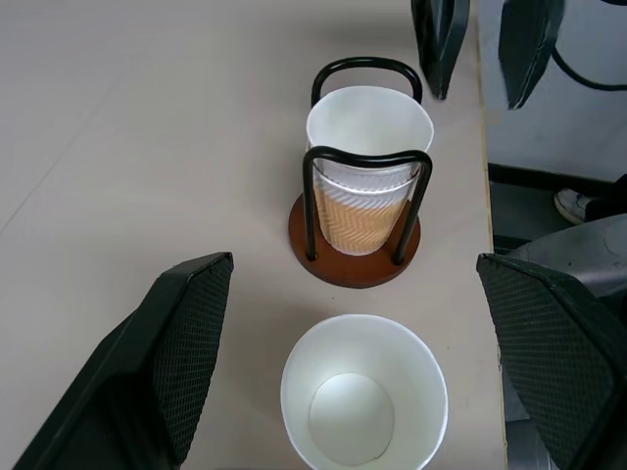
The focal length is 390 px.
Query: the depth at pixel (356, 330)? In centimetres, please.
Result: ~20 cm.
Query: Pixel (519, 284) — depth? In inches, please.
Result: ~3 in.
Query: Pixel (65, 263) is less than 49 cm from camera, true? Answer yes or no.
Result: Yes.
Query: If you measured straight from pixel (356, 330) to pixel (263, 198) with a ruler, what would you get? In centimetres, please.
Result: ~17 cm.
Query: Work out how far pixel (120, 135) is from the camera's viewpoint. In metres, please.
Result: ~0.38 m.
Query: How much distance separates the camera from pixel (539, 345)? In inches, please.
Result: ~3 in.
